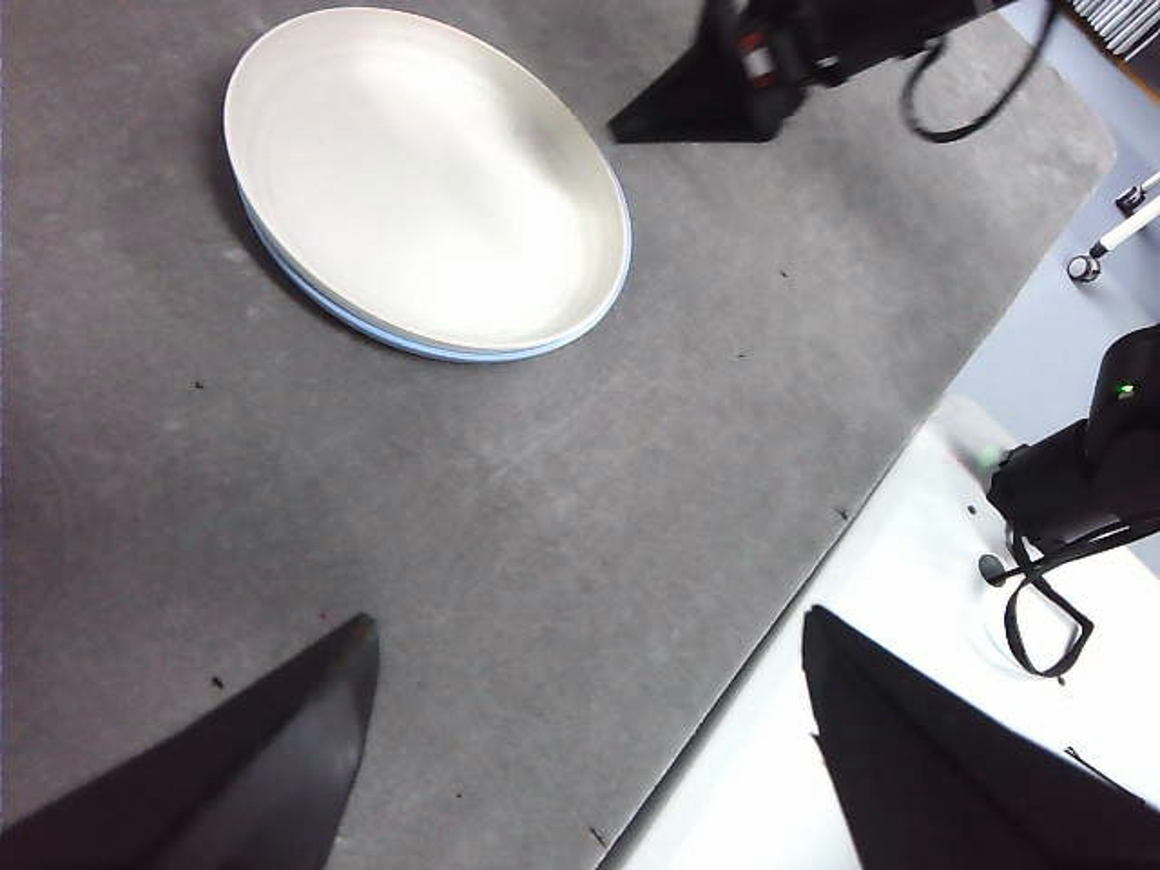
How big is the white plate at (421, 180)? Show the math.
True size ≈ 21.0 cm
Opposite edges: (233, 73), (617, 292)
Apparent size = √((617 − 233)² + (292 − 73)²) = 442 px
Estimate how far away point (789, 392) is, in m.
0.487
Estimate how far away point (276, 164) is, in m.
0.396
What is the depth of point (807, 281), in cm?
53.7
